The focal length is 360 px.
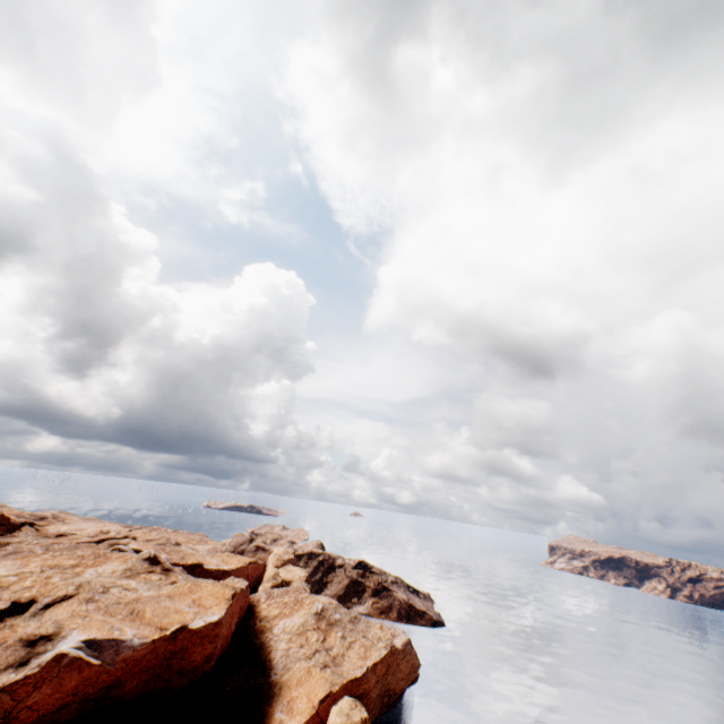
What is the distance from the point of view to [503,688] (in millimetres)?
55625

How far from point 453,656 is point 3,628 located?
64.4m

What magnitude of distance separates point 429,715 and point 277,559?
135 feet

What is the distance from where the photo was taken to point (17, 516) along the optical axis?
65.5m

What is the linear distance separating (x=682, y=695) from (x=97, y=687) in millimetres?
88800

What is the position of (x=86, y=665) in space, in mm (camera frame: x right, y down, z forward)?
(-20640, 22760, 27125)

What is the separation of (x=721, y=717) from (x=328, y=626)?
6342 cm

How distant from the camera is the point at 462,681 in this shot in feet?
183

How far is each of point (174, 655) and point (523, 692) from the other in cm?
5189

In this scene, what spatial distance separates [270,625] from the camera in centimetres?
5444

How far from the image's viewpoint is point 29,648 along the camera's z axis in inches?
1067

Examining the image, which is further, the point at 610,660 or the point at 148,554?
the point at 610,660

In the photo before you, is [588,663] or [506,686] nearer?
[506,686]

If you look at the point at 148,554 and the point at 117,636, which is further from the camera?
the point at 148,554

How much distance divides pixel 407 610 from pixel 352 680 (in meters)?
43.6

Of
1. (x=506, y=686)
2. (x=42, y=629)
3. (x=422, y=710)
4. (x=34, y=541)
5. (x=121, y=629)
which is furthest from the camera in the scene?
(x=34, y=541)

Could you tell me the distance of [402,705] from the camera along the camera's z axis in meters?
47.3

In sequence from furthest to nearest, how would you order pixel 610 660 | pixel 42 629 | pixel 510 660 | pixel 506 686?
pixel 610 660 → pixel 510 660 → pixel 506 686 → pixel 42 629

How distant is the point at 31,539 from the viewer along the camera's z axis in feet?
205

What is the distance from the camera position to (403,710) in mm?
46156

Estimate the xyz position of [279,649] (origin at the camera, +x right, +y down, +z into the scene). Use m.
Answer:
(-10.73, 37.68, 47.38)

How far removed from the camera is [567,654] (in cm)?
7281

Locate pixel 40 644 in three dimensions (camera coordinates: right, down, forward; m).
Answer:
(-24.62, 21.59, 27.69)
